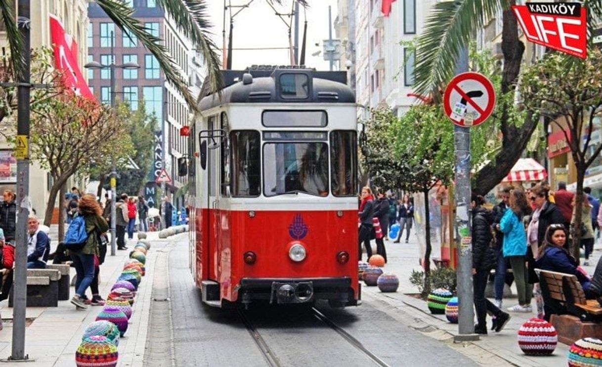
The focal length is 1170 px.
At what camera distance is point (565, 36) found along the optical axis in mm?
12797

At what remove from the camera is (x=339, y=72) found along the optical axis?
16.2 metres

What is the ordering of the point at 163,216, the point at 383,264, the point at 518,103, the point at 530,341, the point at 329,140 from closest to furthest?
the point at 530,341, the point at 329,140, the point at 518,103, the point at 383,264, the point at 163,216

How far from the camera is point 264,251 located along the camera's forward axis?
1531 cm

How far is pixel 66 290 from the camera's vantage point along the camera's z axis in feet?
61.8

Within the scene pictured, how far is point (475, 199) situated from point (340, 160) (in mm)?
1891

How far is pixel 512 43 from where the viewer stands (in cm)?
1839

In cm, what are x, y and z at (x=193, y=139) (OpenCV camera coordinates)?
(-185, -75, 2006)

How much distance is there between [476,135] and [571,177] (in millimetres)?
20553

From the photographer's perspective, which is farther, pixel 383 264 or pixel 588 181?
pixel 588 181

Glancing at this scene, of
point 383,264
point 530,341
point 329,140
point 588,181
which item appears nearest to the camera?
point 530,341

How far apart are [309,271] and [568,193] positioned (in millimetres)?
9276

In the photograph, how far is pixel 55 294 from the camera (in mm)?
17812

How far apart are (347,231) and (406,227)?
89.4ft

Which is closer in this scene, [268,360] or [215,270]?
[268,360]

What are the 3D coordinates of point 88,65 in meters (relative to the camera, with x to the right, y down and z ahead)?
(-6.88, -3.81, 37.91)

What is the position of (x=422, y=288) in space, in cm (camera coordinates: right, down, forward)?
(202, 174, 1947)

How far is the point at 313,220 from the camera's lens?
15.4 meters

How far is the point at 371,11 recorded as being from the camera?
7394cm

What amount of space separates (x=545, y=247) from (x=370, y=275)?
9.00 m

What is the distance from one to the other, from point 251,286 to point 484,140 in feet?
22.7

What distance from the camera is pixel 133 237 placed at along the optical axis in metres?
49.7

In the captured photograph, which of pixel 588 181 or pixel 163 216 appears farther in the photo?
pixel 163 216
